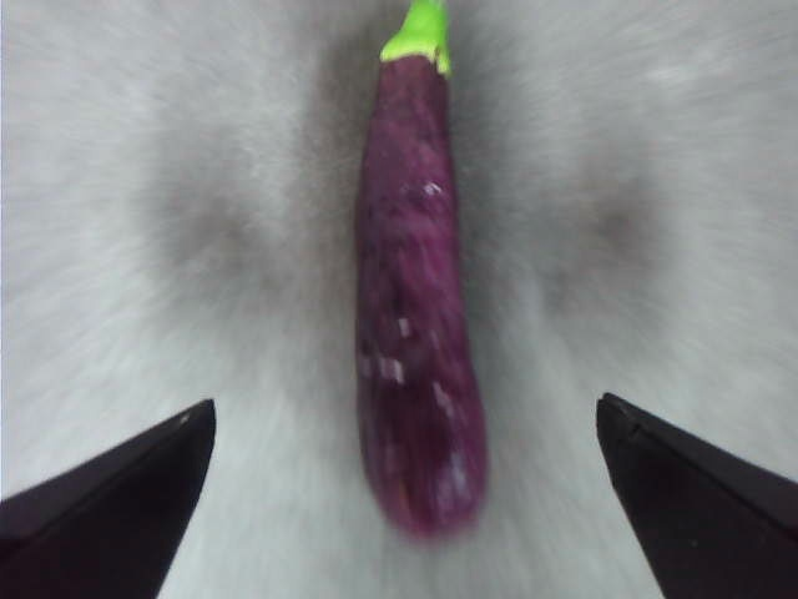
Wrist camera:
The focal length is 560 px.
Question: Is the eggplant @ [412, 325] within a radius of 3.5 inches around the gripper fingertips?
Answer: Yes.

